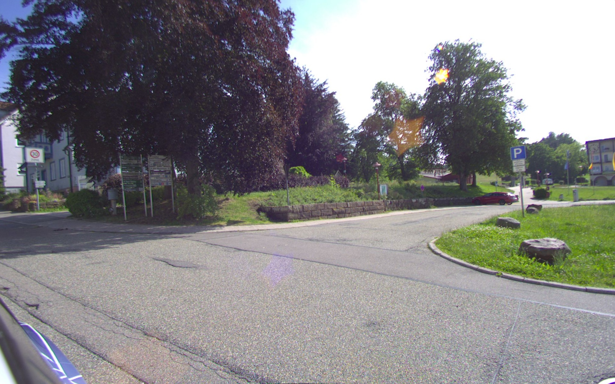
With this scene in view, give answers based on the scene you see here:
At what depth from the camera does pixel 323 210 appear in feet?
55.3

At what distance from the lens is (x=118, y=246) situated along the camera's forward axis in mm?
8475

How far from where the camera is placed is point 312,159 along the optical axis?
185 ft

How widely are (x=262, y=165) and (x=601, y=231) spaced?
11.3 meters

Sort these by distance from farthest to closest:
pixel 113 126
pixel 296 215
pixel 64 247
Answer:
pixel 296 215, pixel 113 126, pixel 64 247

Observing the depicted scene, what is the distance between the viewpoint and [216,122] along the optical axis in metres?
13.4

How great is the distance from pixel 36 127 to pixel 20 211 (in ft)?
23.8

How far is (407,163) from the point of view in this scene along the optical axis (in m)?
70.1

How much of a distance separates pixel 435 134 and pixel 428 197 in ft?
30.5

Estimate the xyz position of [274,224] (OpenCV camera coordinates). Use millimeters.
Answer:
(-1244, 1447, 14248)

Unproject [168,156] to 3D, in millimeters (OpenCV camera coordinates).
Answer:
(-5585, -1382, 13280)

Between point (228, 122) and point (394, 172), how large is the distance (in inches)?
2421

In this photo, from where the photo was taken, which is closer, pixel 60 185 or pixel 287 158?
pixel 287 158

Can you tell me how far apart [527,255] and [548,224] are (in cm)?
484

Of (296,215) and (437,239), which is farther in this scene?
(296,215)

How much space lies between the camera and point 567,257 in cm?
566

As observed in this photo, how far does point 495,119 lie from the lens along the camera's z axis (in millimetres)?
38919

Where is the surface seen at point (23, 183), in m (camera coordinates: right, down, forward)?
(-30.23, -0.82, 34.66)

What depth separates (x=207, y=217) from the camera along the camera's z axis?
14057mm

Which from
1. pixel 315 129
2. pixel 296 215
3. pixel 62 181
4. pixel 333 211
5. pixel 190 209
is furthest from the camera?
pixel 315 129

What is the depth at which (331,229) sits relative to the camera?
11899mm

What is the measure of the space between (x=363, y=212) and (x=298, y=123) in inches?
347
